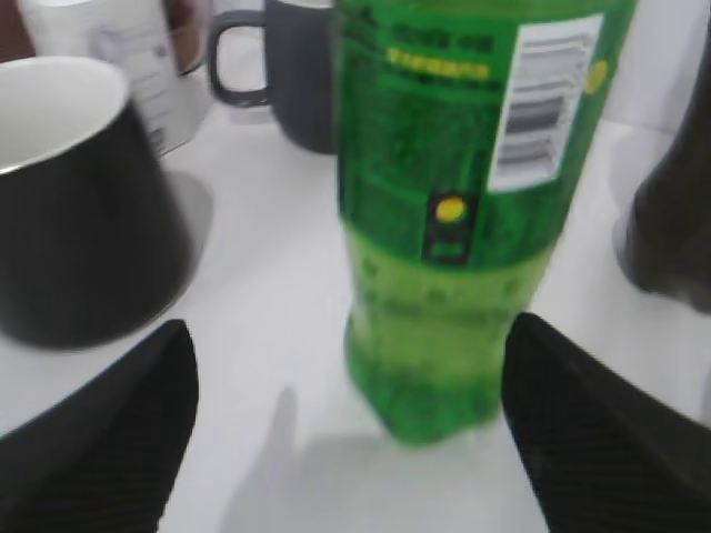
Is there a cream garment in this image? no
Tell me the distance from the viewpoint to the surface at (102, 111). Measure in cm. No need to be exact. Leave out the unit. 23
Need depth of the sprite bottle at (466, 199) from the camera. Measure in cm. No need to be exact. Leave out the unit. 11
